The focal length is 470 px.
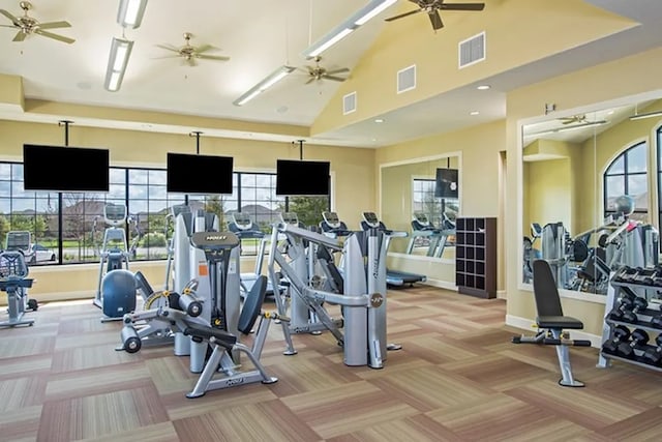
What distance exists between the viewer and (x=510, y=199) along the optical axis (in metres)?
6.05

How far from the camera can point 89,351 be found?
5051 millimetres

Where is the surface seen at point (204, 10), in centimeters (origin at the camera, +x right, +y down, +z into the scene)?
(-160, -266, 592)

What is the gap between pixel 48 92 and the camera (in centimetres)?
720

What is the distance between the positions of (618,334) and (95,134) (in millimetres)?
8534

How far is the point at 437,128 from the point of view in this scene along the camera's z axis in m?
8.55

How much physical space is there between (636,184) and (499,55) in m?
1.97

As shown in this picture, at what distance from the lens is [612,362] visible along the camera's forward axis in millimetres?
4512

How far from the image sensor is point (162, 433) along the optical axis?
10.2ft

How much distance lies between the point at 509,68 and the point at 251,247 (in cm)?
645

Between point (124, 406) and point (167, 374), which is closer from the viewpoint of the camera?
point (124, 406)

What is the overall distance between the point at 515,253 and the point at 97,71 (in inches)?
252

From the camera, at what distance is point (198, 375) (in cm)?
427

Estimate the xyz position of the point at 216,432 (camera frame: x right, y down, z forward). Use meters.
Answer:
(-0.76, 1.41, 3.12)

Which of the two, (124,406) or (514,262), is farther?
(514,262)

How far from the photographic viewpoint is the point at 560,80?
212 inches

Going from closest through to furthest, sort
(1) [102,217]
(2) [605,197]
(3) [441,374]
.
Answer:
1. (3) [441,374]
2. (2) [605,197]
3. (1) [102,217]

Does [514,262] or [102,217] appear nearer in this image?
[514,262]

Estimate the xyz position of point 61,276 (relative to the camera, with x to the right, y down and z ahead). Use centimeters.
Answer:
(-475, 99, 824)

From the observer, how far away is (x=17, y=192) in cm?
814

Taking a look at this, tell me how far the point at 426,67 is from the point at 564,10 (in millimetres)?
2034

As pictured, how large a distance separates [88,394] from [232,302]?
135 centimetres

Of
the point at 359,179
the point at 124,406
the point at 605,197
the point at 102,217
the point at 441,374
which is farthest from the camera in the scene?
the point at 359,179
